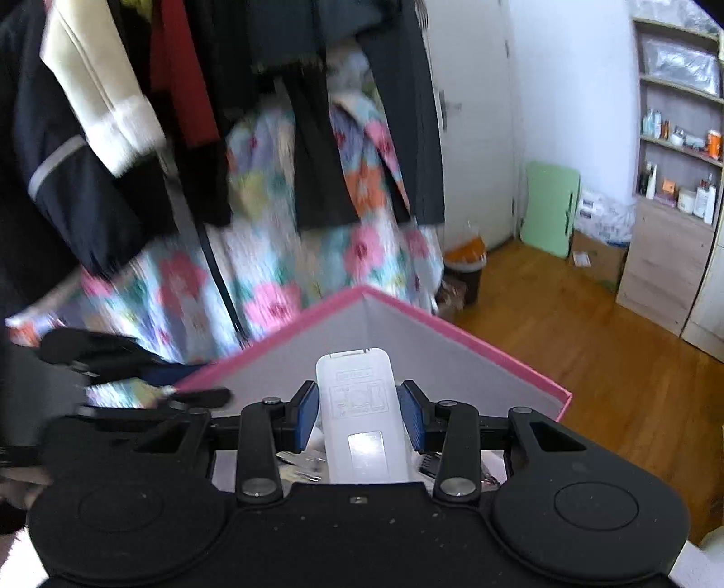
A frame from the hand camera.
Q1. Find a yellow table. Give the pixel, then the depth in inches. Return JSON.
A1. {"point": null, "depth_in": null}

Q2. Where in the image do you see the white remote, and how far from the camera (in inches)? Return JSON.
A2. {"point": [358, 407], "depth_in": 5.1}

